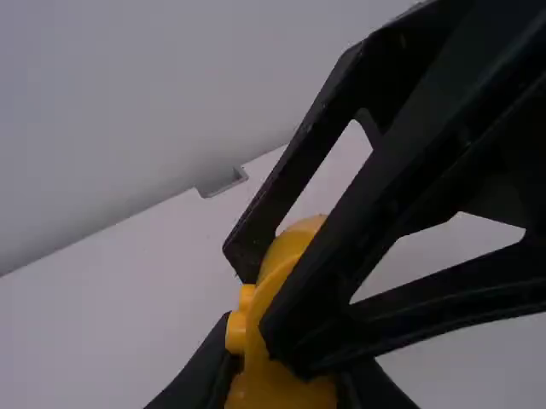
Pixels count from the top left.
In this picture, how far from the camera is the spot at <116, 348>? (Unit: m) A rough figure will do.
0.30 m.
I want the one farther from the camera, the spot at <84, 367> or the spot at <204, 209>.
The spot at <204, 209>.
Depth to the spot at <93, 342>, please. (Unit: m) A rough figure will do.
0.30 m.
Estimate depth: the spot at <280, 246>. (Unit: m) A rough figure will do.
0.09 m.
